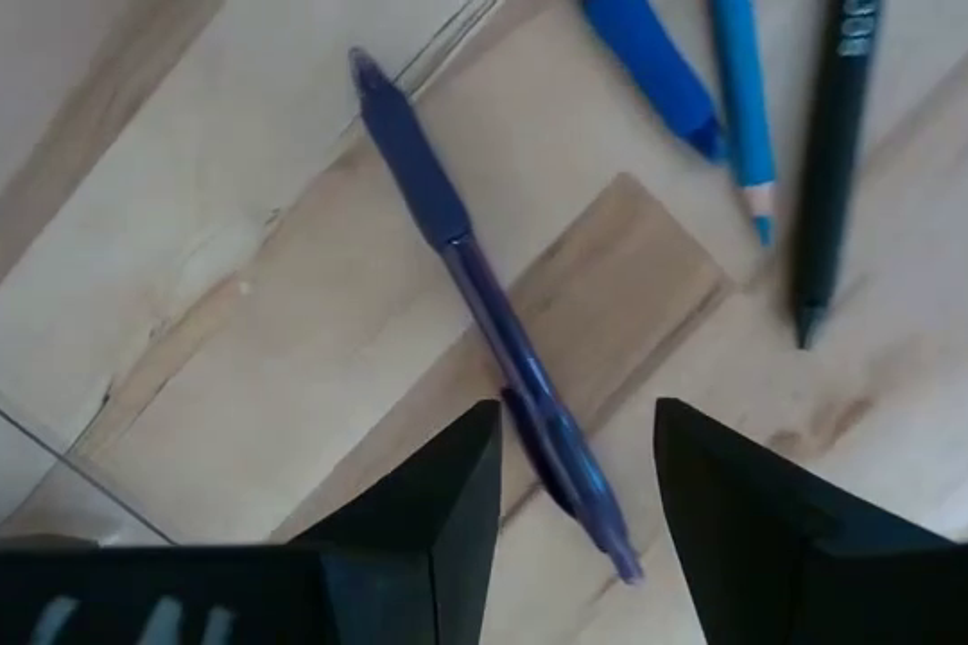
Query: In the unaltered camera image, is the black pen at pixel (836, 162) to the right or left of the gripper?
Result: Right.
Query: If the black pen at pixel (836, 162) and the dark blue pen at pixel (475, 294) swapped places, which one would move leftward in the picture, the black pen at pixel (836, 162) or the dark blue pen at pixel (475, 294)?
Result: The black pen.
